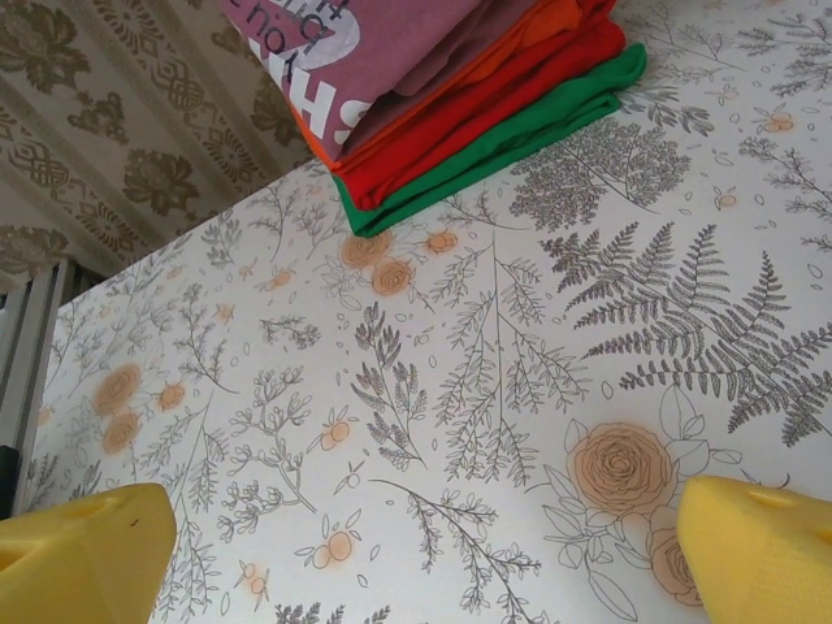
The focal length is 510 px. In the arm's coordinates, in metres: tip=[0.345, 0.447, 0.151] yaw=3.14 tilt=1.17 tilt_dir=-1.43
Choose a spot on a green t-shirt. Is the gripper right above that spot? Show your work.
Green t-shirt: at (520, 138)
Going straight down, the gripper lands at: (537, 622)
Offset right in the picture ~ 0.038 m (measured parallel to the ground, though from here the point appears left of the landing spot)
Offset up in the picture ~ 0.277 m
Picture right, in the arm's axes = (cos(yaw), sin(yaw)) = (cos(3.14), sin(3.14)) = (-1.000, 0.002)
Picture up, in the arm's axes = (-sin(yaw), cos(yaw)) = (-0.002, -1.000)
Move = offset right * picture right + offset up * picture up = 0.038 * (-1.000, 0.002) + 0.277 * (-0.002, -1.000) = (-0.039, -0.277) m
Target = tip + move = (0.345, 0.447) + (-0.039, -0.277) = (0.306, 0.170) m
Length of the move = sqrt((-0.039)**2 + (-0.277)**2) = 0.280 m
Lined up (within 0.02 m)? 0.280 >= 0.02, so no
